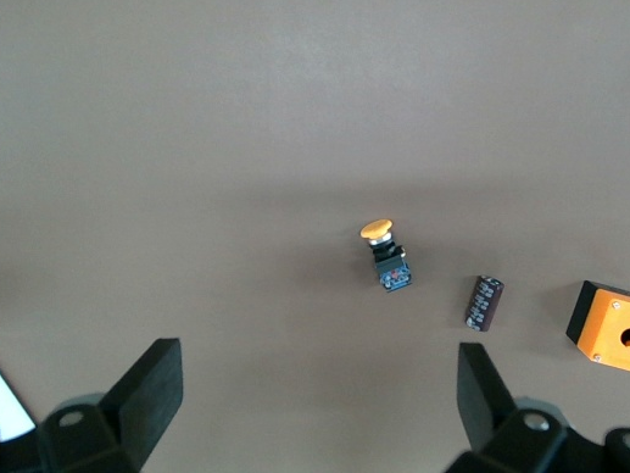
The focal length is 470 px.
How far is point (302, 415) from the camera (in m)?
0.607
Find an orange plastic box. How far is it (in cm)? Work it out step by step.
Location: (620, 329)
Edges: (604, 365), (628, 295)
Size in pixels = sqrt((628 - 604)^2 + (365 - 295)^2) = 74 px
True size: about 8.4 cm
Depth = focal length * true size / size in pixels = 470 * 8.4 / 74 = 53.4 cm
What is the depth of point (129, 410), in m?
0.116
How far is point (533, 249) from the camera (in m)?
0.576
